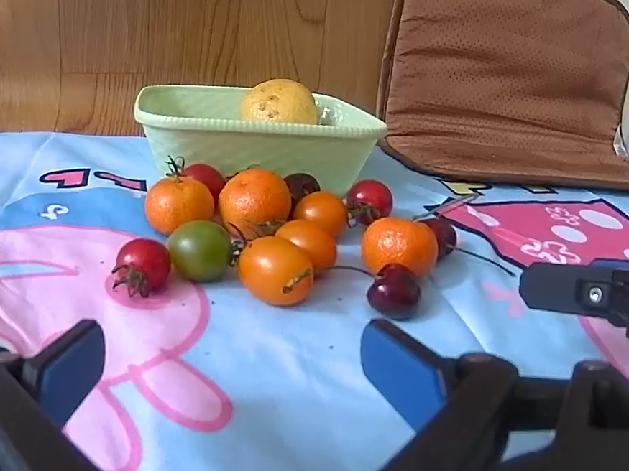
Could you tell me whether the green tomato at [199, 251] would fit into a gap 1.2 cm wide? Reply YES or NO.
NO
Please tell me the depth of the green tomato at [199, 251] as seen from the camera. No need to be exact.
25 cm
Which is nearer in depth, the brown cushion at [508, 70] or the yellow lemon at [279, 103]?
The yellow lemon
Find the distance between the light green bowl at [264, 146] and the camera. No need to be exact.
33 cm
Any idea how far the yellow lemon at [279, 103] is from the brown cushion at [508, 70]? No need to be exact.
30 cm
